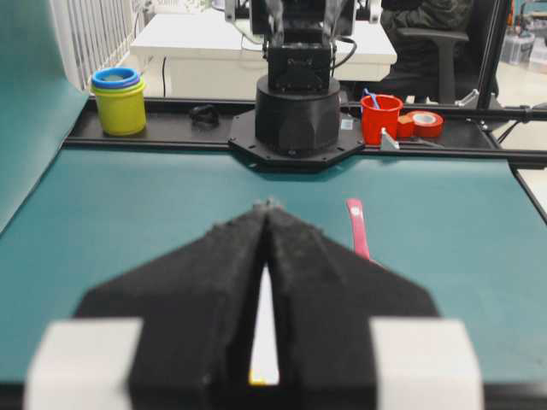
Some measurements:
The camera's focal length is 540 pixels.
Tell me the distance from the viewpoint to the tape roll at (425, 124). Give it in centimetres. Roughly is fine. around 86 centimetres
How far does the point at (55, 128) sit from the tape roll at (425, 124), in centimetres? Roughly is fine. around 56 centimetres
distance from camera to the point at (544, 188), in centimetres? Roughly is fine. around 74 centimetres
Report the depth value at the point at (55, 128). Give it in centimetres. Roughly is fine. around 79 centimetres
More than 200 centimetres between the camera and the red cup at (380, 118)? nope
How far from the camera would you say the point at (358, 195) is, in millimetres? around 700 millimetres
